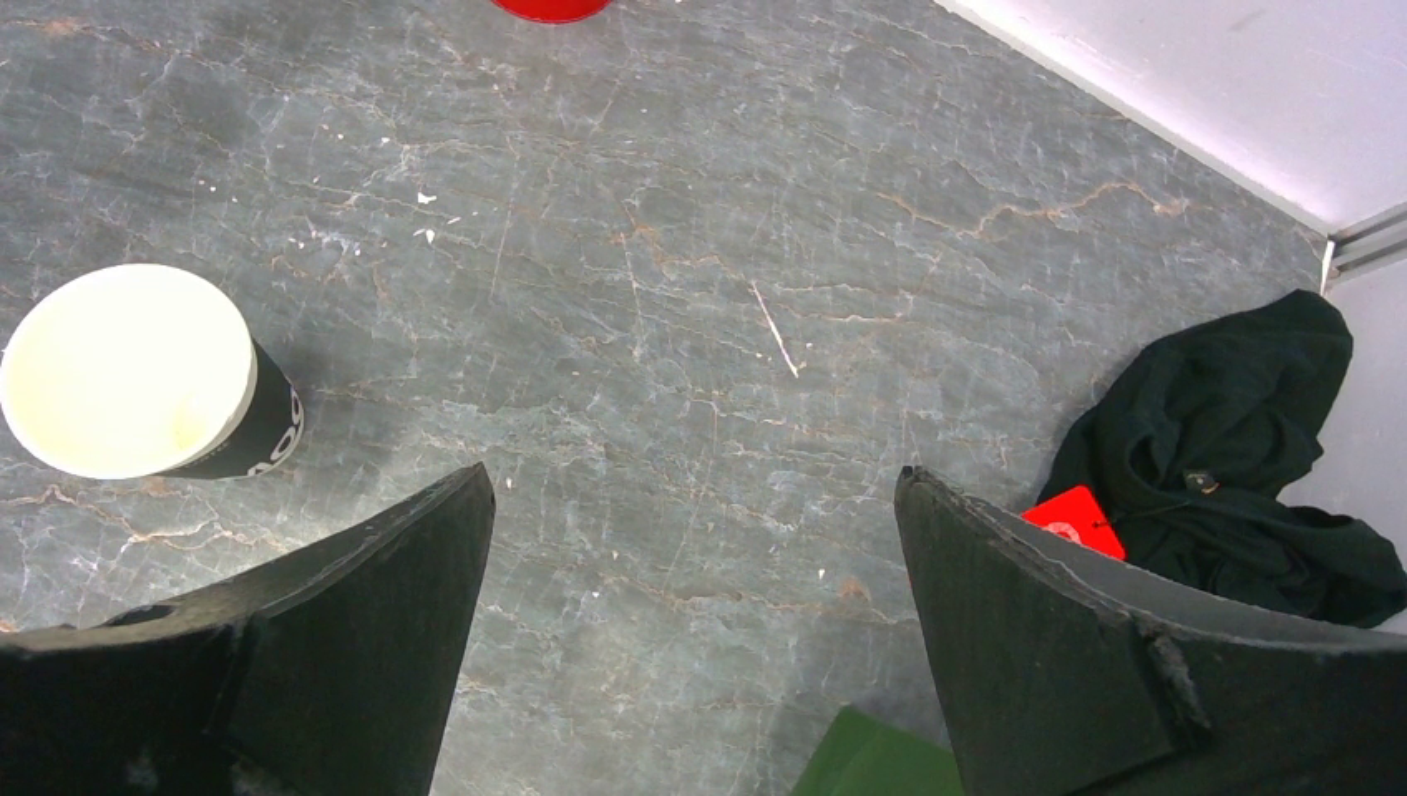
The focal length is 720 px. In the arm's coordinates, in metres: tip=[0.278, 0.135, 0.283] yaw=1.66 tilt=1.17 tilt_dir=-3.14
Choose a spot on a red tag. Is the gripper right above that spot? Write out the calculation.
Red tag: at (1067, 514)
Spot straight below the gripper: (607, 558)
Offset right in the image ≈ 0.276 m
Offset up in the image ≈ 0.026 m
Image right, in the arm's axes = (cos(yaw), sin(yaw)) = (cos(1.66), sin(1.66)) = (-0.089, 0.996)
Image up, in the arm's axes = (-sin(yaw), cos(yaw)) = (-0.996, -0.089)
Move = offset right × image right + offset up × image up = 0.276 × (-0.089, 0.996) + 0.026 × (-0.996, -0.089) = (-0.050, 0.273) m
Goal = tip + move = (0.278, 0.135) + (-0.050, 0.273) = (0.228, 0.408) m
Distance to move = √((-0.050)² + 0.273²) = 0.278 m
Lined up (within 0.02 m)? 0.278 ≥ 0.02, so no
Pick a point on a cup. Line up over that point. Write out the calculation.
Cup: at (143, 388)
Spot straight below the gripper: (607, 558)
Offset right in the image ≈ -0.195 m
Offset up in the image ≈ 0.059 m
Image right, in the arm's axes = (cos(yaw), sin(yaw)) = (cos(1.66), sin(1.66)) = (-0.089, 0.996)
Image up, in the arm's axes = (-sin(yaw), cos(yaw)) = (-0.996, -0.089)
Move = offset right × image right + offset up × image up = -0.195 × (-0.089, 0.996) + 0.059 × (-0.996, -0.089) = (-0.041, -0.199) m
Goal = tip + move = (0.278, 0.135) + (-0.041, -0.199) = (0.237, -0.064) m
Distance to move = √((-0.041)² + (-0.199)²) = 0.203 m
Lined up before moving (within 0.02 m)? 0.203 ≥ 0.02, so no
